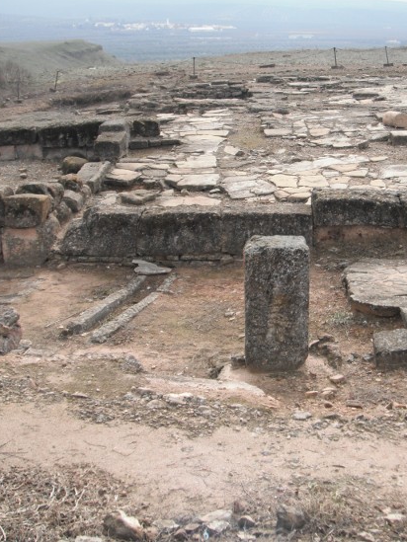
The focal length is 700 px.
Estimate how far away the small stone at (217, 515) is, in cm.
318.0
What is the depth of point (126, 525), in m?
3.096
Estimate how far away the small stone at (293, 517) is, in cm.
315.6
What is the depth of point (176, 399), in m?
4.320
